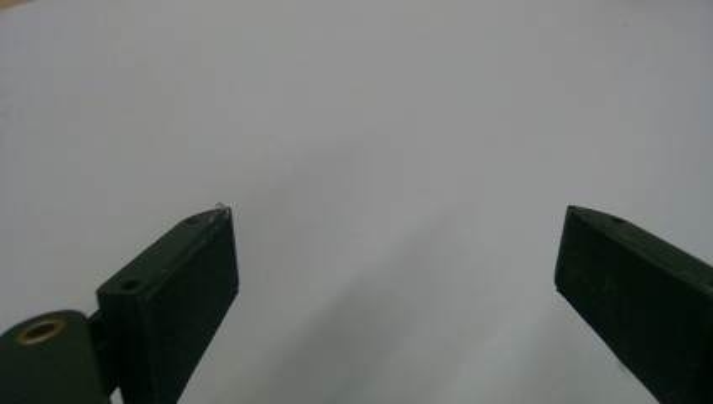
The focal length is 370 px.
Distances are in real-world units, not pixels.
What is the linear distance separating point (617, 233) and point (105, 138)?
237mm

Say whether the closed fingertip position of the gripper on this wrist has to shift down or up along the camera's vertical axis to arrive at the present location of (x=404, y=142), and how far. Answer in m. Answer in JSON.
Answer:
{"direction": "up", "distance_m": 0.041}

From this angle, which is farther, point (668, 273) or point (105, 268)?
point (105, 268)

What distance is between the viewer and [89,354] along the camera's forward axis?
54 millimetres

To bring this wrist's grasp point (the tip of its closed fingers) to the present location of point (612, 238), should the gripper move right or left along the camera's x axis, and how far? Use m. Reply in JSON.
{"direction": "right", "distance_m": 0.045}

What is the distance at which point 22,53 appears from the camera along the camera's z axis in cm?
25.2

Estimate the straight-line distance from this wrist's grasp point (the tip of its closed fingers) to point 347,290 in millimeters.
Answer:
49

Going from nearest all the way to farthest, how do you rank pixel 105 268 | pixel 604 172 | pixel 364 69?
1. pixel 105 268
2. pixel 604 172
3. pixel 364 69

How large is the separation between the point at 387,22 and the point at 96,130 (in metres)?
0.211

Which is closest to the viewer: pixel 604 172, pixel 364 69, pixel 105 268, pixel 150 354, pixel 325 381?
pixel 150 354

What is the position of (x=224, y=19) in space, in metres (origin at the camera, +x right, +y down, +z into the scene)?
(-0.103, -0.142, 0.281)

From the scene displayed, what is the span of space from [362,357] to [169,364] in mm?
82

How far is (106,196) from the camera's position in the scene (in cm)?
17.9

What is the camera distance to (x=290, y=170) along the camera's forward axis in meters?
0.190

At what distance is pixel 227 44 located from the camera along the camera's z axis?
260 millimetres

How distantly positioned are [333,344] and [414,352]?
30mm

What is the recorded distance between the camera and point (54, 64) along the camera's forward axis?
245mm

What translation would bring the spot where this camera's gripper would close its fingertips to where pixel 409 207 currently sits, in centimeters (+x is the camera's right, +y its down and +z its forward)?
(1.6, -0.5, 6.2)

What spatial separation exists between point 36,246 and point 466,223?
0.195m

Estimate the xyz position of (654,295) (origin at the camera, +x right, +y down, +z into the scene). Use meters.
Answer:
(0.056, 0.018, 0.068)

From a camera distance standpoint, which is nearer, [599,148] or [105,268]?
[105,268]

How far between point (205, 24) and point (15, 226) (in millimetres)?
188

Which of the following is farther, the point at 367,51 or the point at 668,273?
the point at 367,51

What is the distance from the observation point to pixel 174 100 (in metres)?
0.224

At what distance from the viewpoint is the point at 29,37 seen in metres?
0.264

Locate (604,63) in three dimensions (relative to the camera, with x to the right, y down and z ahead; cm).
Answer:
(17.0, -9.6, 24.9)

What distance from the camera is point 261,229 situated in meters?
0.168
